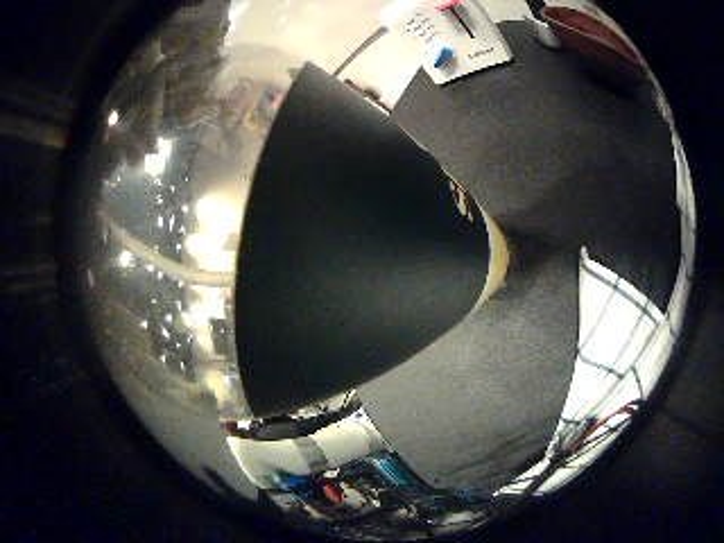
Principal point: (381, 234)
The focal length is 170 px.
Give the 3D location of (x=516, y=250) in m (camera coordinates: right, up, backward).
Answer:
(0.122, -0.019, -0.132)

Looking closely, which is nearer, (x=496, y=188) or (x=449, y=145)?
(x=496, y=188)

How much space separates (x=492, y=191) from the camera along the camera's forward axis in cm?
16.4

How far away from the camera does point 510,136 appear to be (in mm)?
158

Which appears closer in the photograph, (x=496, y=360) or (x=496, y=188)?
(x=496, y=360)

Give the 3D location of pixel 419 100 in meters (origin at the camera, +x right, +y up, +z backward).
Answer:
(0.074, 0.279, -0.308)

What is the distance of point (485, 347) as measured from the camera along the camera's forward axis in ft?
0.408

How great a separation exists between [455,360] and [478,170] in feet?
0.700

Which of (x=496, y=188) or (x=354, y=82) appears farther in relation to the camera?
(x=354, y=82)

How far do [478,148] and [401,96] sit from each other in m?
0.310

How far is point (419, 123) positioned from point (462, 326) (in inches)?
13.00

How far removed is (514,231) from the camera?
0.138 metres

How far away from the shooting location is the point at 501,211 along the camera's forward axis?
15.2 centimetres

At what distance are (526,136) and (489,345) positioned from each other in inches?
8.88

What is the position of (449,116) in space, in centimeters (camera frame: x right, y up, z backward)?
(10.5, 18.6, -23.7)

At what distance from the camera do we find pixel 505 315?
123 millimetres

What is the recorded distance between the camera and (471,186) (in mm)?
184

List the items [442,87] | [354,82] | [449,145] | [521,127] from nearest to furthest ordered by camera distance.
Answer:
[521,127]
[449,145]
[442,87]
[354,82]

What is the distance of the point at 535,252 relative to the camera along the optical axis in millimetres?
119

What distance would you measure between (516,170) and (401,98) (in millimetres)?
359

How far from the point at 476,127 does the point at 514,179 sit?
10.1 cm

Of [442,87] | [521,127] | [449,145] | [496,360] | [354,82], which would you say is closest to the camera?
[496,360]

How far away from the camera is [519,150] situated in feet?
0.484
